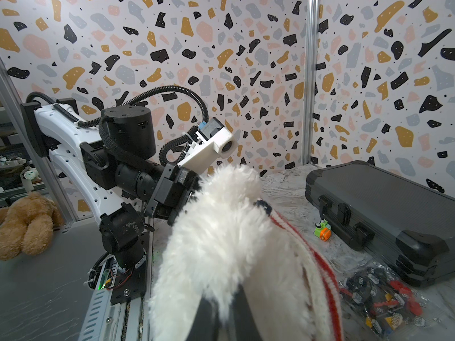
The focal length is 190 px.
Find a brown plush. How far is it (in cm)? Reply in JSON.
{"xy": [29, 219], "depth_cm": 59.8}
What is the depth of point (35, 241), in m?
0.56
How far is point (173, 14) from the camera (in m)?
0.64
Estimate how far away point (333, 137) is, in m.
0.78
